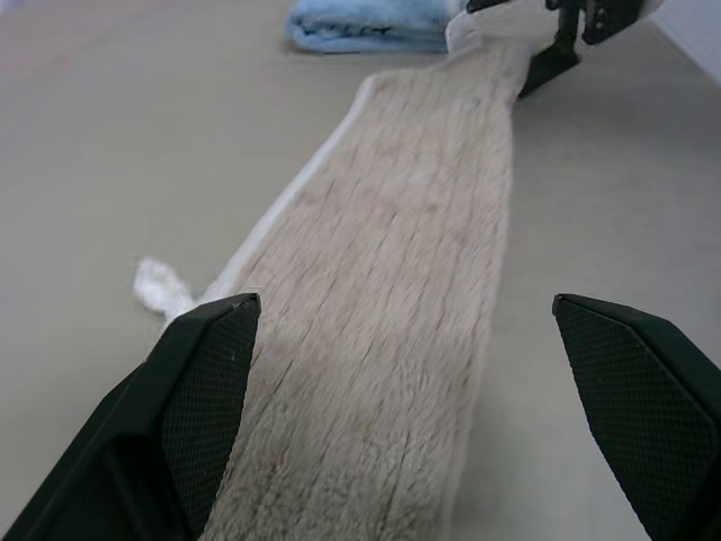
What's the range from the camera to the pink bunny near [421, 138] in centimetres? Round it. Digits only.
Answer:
not found
